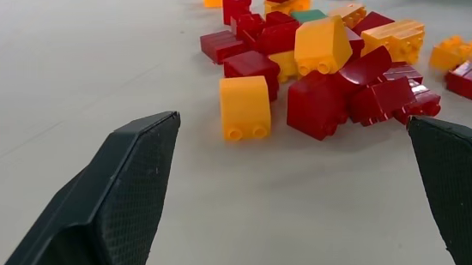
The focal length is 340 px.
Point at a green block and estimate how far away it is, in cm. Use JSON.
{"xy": [305, 15], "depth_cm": 34.3}
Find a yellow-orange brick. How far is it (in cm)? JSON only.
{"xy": [245, 94], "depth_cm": 22.6}
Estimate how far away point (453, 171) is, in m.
0.078
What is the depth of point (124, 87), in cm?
29.3
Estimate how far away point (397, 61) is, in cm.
30.3
